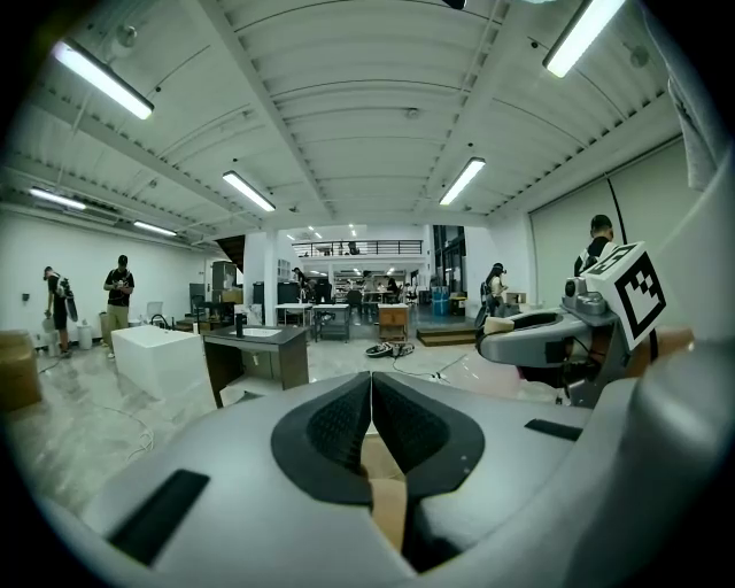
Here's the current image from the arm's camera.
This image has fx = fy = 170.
Q1. What depth does the camera see the surface at x=256, y=237 at in meters?
A1. 4.20 m

Q2. What's the distance to the surface at x=380, y=199 from the camera position in meters?
A2. 3.29 m

Q3. I want to know how far the surface at x=324, y=349 is from the camera. I need it in meters.
A3. 3.11 m

Q4. How much distance separates the camera from the surface at x=511, y=284 in meters?
A4. 3.16 m

Q5. Where along the depth axis is the surface at x=268, y=217, counting from the camera in meters?
A5. 3.75 m

